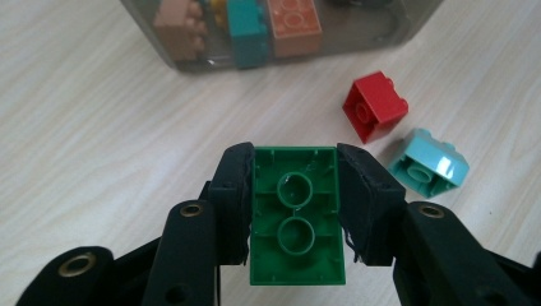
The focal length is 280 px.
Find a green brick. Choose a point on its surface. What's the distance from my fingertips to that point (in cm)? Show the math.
Where the fingertips would meet: pixel (293, 171), depth ≈ 11.4 cm
Green brick: pixel (295, 239), depth ≈ 9.2 cm
Forward = object depth - fingertip depth = 9.2 - 11.4 = -2.2 cm
Right of the fingertips ≈ -0.1 cm
Down from the fingertips ≈ 2.1 cm
Total distance = √(forward² + right² + down²) = √((-2.2)² + (-0.1)² + 2.1²) = 3.0 cm
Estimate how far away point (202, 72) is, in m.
0.208
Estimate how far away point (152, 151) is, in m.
0.187
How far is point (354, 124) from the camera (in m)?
0.188
